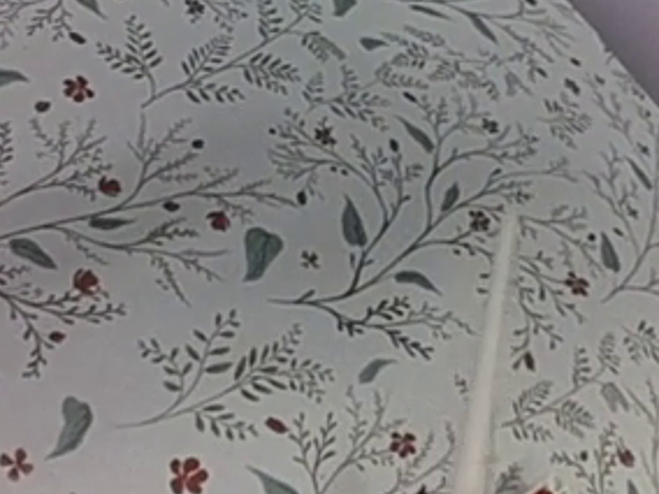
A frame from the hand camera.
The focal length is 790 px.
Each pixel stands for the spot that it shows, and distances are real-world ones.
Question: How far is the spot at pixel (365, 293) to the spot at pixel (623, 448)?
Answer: about 172 mm

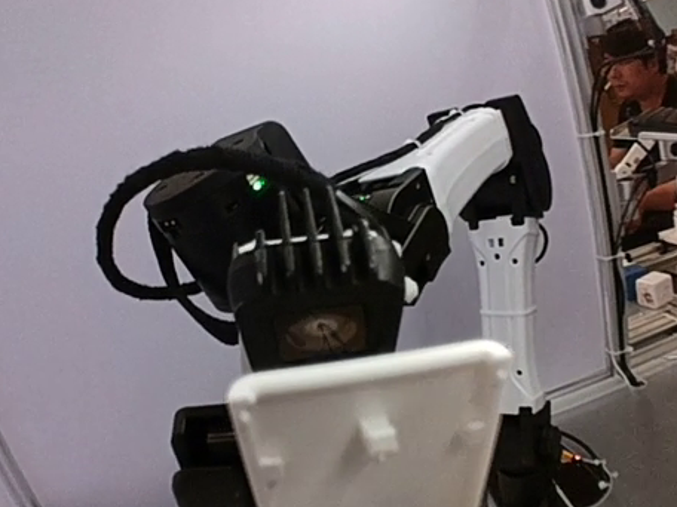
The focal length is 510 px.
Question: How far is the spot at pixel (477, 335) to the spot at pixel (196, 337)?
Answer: about 392 mm

